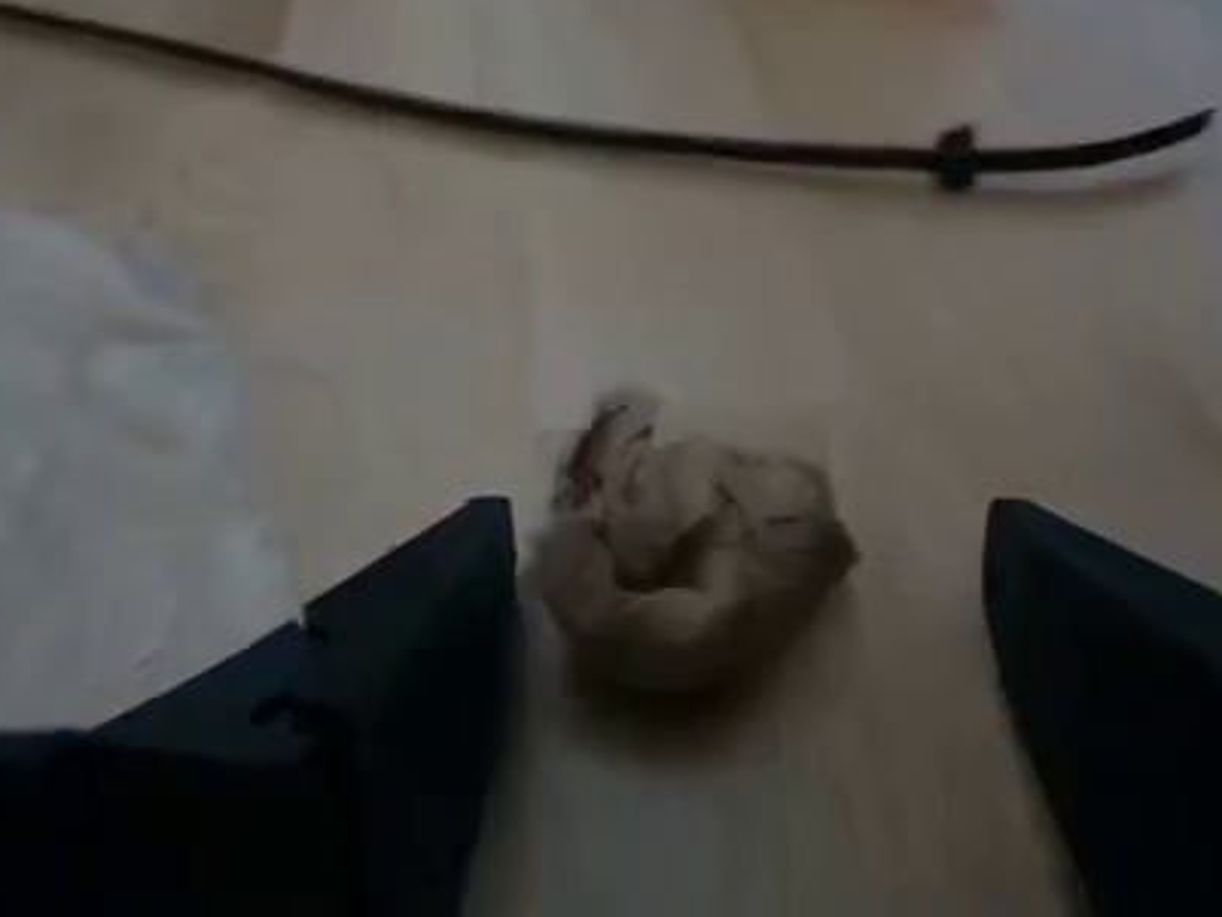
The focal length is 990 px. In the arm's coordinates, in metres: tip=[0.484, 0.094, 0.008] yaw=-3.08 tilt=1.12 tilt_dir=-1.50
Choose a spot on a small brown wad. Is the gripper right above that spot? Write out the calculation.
Small brown wad: pixel (687, 559)
Where the gripper would land: (744, 541)
Offset right in the image ≈ -0.007 m
Offset up in the image ≈ -0.011 m
Image right, in the arm's axes = (cos(yaw), sin(yaw)) = (cos(-3.08), sin(-3.08)) = (-0.998, -0.062)
Image up, in the arm's axes = (-sin(yaw), cos(yaw)) = (0.062, -0.998)
Move = offset right · image right + offset up · image up = -0.007 · (-0.998, -0.062) + (-0.011) · (0.062, -0.998) = (0.006, 0.011) m
New position = tip + move = (0.484, 0.094) + (0.006, 0.011) = (0.490, 0.105) m
Distance to move = √(0.006² + 0.011²) = 0.013 m
Lined up (within 0.02 m)? 0.013 < 0.02, so yes
